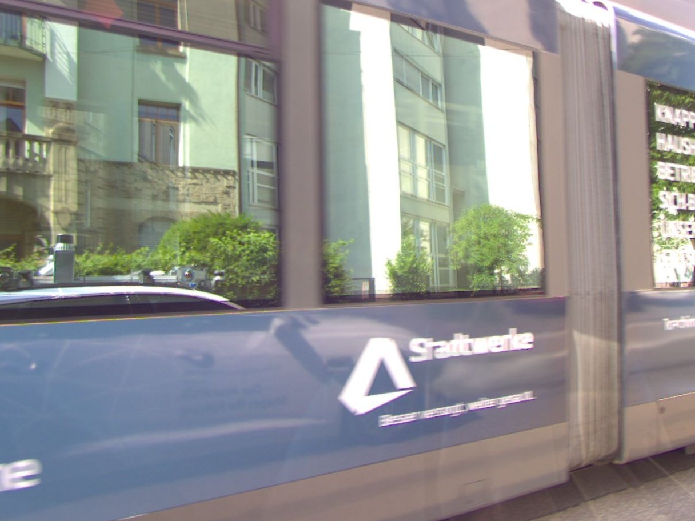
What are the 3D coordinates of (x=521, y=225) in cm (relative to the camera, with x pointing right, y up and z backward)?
(98, 19, -323)

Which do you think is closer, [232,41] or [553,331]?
[232,41]

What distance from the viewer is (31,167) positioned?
376cm

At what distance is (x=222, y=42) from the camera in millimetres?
2111

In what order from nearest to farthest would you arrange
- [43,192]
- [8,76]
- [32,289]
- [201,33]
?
[32,289] → [201,33] → [8,76] → [43,192]

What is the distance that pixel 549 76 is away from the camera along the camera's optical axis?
127 inches

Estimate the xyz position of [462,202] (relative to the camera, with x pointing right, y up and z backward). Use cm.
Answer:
(62, 31, -308)

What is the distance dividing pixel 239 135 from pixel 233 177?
358 mm

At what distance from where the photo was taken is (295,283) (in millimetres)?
4495

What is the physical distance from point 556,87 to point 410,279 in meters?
1.31

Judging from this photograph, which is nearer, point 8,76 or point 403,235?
point 403,235

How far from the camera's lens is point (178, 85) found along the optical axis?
4.15 metres

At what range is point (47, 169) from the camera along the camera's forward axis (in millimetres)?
3918

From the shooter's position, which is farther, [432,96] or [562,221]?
[562,221]

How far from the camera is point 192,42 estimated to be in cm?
211

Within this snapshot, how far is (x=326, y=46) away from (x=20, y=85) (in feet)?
8.58

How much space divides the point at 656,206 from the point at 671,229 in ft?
0.77

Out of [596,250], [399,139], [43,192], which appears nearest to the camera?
[399,139]

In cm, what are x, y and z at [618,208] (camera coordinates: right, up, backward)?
(164, 30, -347)

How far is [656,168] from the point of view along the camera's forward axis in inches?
144

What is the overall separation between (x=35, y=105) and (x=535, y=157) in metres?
3.35

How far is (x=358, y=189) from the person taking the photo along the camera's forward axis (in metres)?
2.42

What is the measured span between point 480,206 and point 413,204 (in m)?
0.39
